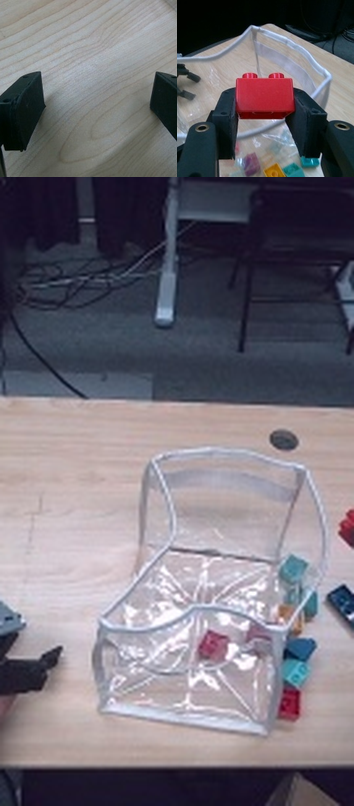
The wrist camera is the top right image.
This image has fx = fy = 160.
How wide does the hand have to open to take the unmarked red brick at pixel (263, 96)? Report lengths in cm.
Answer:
In reality, the unmarked red brick at pixel (263, 96) is 2.4 centimetres wide.
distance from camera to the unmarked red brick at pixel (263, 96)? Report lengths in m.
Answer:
The unmarked red brick at pixel (263, 96) lies at roughly 0.091 metres from the camera.
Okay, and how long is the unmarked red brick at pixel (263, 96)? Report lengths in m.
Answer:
The span of the unmarked red brick at pixel (263, 96) along its longest direction is 0.033 metres.
